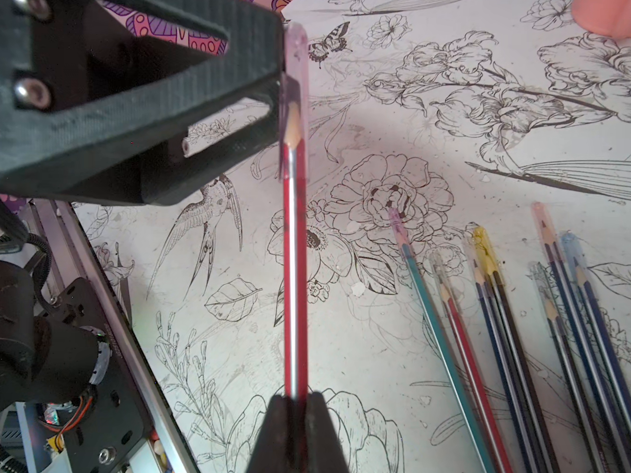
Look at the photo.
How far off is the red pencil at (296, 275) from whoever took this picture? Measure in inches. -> Around 3.6 in
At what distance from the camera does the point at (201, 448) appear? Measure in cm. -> Around 24.3 cm
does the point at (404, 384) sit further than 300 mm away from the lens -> No
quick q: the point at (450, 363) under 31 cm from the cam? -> Yes
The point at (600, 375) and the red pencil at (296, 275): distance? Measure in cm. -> Around 21.9 cm
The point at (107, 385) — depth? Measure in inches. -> Around 10.8 in
